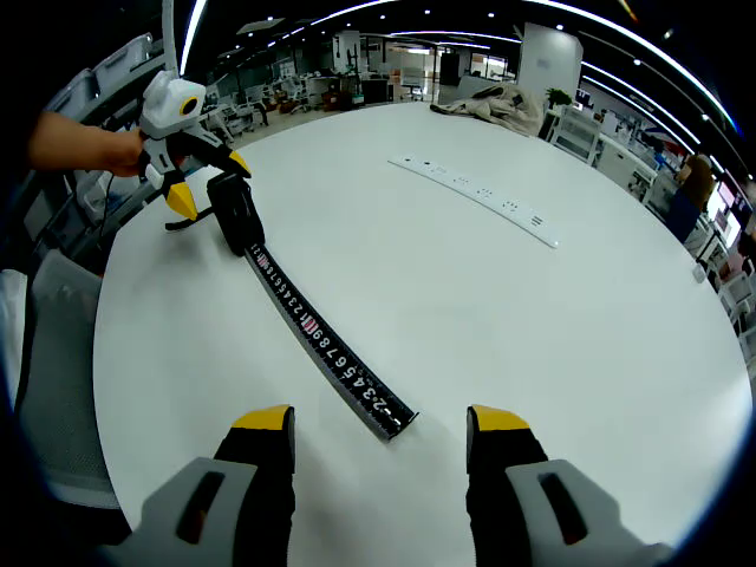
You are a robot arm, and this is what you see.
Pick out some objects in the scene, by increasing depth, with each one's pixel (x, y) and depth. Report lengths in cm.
- black tape measure: [367, 396]; 14.8 cm
- white power strip: [522, 215]; 29.1 cm
- beige cloth: [510, 106]; 65.5 cm

